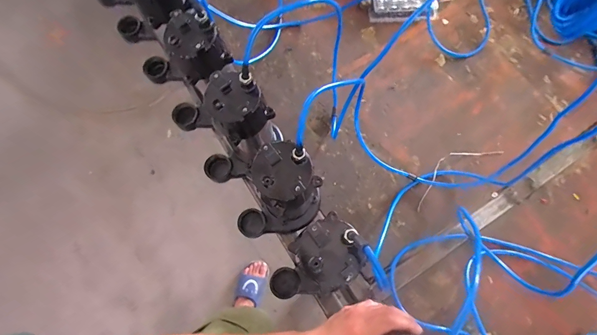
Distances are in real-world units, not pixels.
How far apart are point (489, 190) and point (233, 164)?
21.18 inches

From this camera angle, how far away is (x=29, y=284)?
1.364 metres

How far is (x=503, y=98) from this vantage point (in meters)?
0.747

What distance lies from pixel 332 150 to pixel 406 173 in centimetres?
16.4

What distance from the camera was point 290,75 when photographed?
763mm

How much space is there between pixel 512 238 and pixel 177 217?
49.95 inches

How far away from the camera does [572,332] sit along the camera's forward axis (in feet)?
1.957

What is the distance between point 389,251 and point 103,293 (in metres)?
1.332

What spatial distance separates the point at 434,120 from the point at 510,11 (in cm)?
39.4

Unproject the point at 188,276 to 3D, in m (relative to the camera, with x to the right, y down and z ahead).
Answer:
(-0.499, 0.497, 1.468)

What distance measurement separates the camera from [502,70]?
0.771m

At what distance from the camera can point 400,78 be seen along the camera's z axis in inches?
30.44

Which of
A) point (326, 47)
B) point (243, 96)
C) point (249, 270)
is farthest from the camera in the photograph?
point (249, 270)

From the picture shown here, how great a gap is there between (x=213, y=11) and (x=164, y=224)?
1.099 m

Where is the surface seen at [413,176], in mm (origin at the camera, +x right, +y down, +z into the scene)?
(239, 20, 673)

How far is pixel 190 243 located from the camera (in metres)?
1.473

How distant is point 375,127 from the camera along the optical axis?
734mm

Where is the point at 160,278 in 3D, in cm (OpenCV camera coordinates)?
(-61.4, 49.9, 144.5)

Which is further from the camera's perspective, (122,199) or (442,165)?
(122,199)

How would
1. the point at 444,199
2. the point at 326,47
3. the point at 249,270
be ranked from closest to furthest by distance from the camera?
the point at 444,199 → the point at 326,47 → the point at 249,270

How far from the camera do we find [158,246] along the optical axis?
145.9cm

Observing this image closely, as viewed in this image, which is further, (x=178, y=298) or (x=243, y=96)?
(x=178, y=298)
